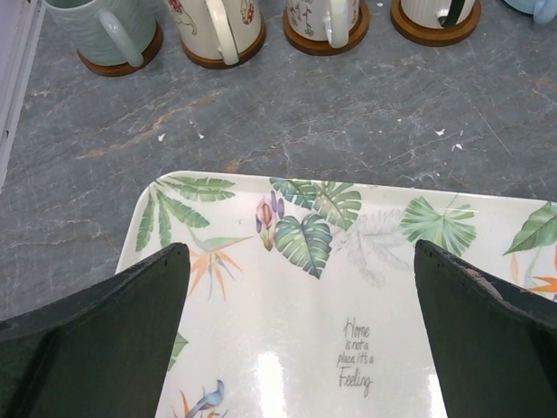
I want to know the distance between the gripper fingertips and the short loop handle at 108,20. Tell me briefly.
My estimate: 39.4 centimetres.
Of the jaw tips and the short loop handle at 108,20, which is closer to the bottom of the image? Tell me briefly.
The jaw tips are nearer the bottom of the image than the short loop handle at 108,20.
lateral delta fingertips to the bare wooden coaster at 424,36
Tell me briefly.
14.8 centimetres right.
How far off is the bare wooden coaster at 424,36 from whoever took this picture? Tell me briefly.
46.3 centimetres, roughly.
